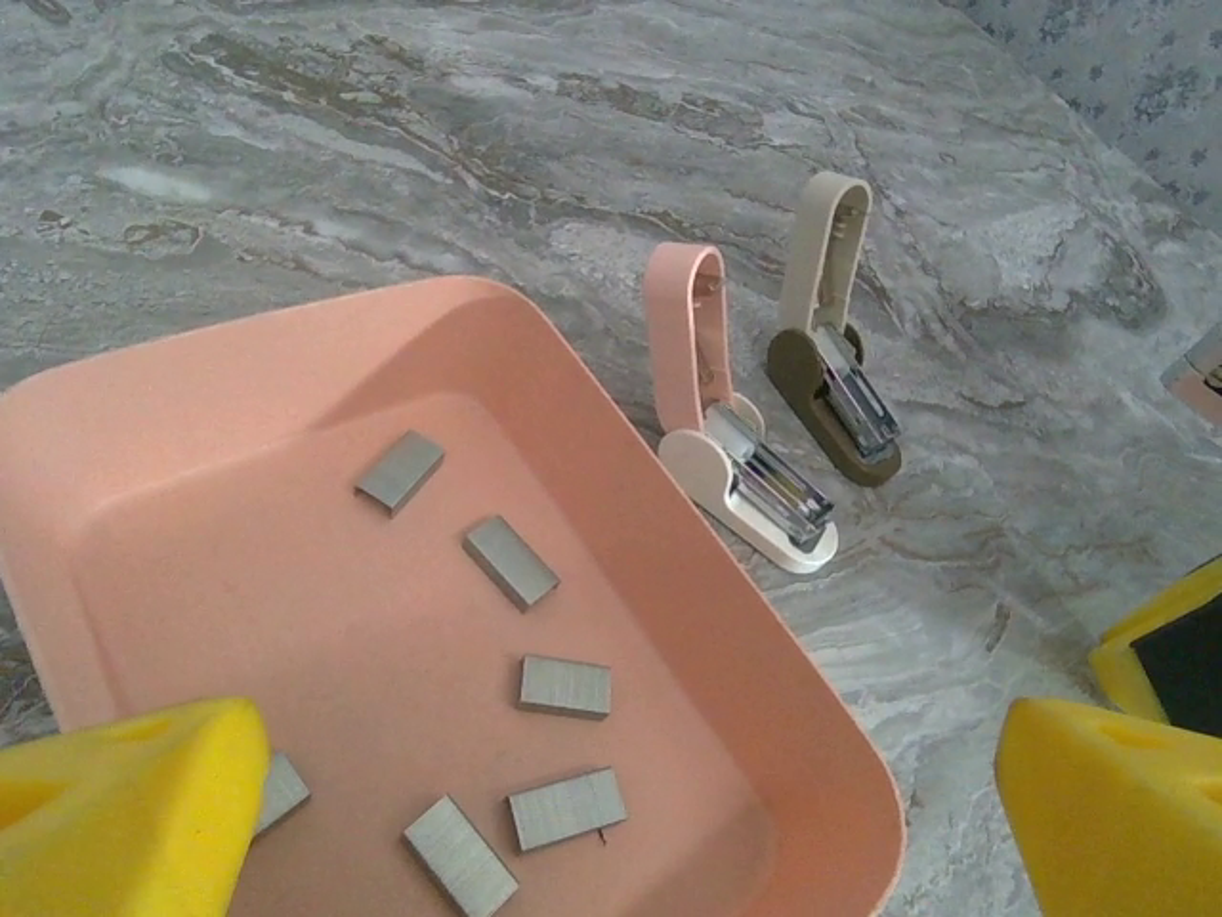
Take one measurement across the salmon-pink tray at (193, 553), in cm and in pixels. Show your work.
Physical size ≈ 14.8 cm
Opposite edges: (12, 597), (762, 597)
Size in the image = 762 - 12 = 750 px
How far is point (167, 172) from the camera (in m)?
0.251
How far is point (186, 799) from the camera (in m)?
0.078
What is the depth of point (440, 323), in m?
0.212
